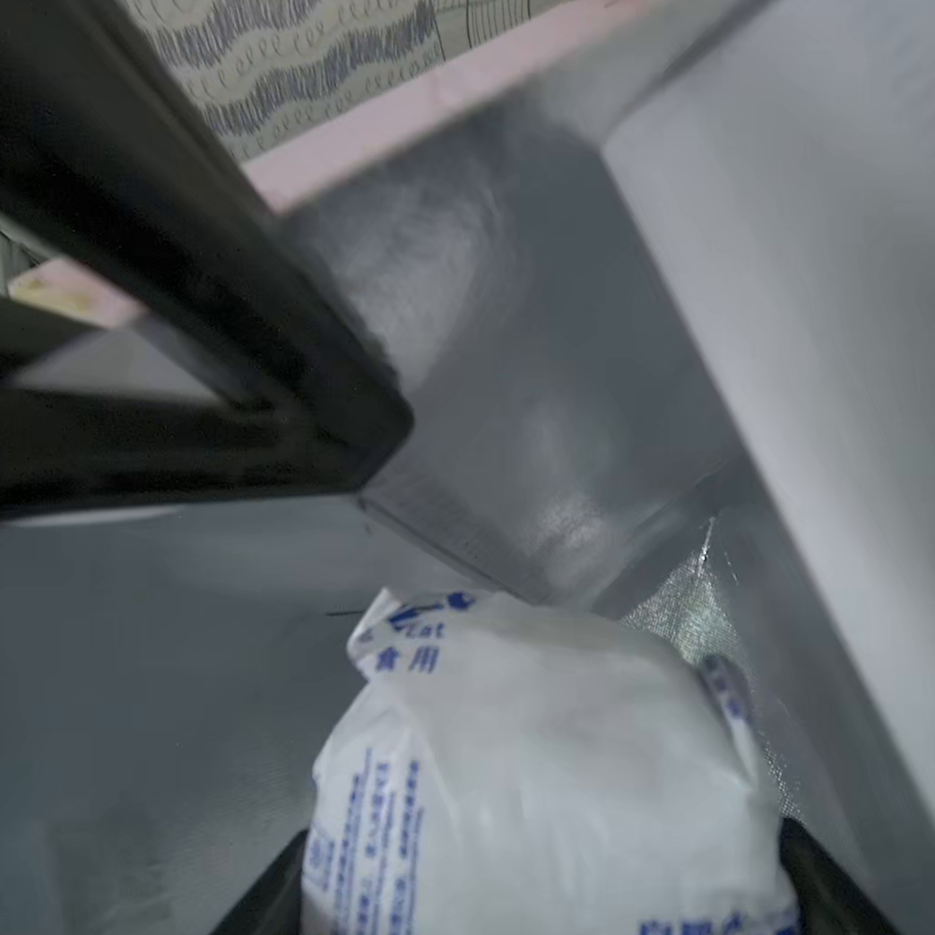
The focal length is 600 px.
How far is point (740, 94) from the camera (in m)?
0.074
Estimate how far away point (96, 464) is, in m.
0.064
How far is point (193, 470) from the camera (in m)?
0.069
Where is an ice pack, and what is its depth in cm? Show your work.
Position in the image: (546, 826)
Opposite edges: (310, 826), (781, 826)
Apparent span = 781 - 310 = 471 px
Physical span ≈ 5.6 cm
Distance from the camera = focal length · physical span / apparent span = 600 · 5.6 / 471 = 7.1 cm
